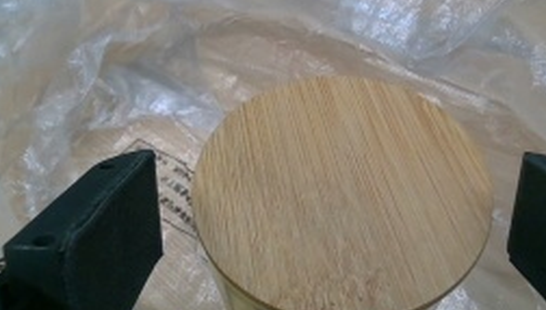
- Give me the depth of the surface at (x=352, y=243). Round it. Say it as you would aloud.
- Ten centimetres
- How long would a straight line from the surface at (x=436, y=200) to the surface at (x=352, y=243) be? Round it. Say it as you would aloud.
- Two centimetres
- For my depth test, please say which of the surface at (x=544, y=213) and the surface at (x=174, y=185) is the farther object.
- The surface at (x=174, y=185)
- I need to know: is the surface at (x=447, y=168) nearer the camera than the surface at (x=102, y=115) is? Return a boolean.
- True
- At what distance from the camera does the surface at (x=436, y=200) appear? Round it. Say it as you would aloud.
- Ten centimetres
